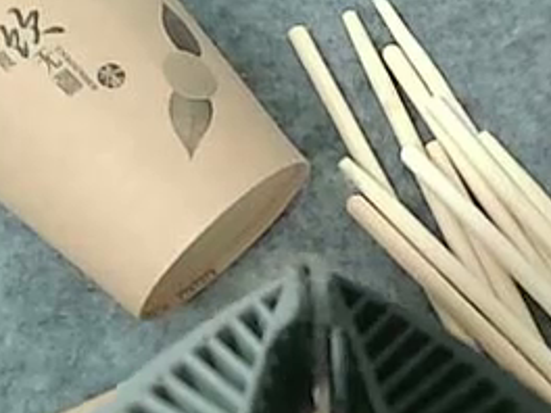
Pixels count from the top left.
Of the surface at (307, 153) and the surface at (201, 353), the lower depth value goes to the surface at (201, 353).
Of the surface at (168, 403) and the surface at (147, 347), the lower depth value goes to the surface at (168, 403).
The surface at (549, 42) lies at a distance from the surface at (307, 153) of about 8 centimeters.
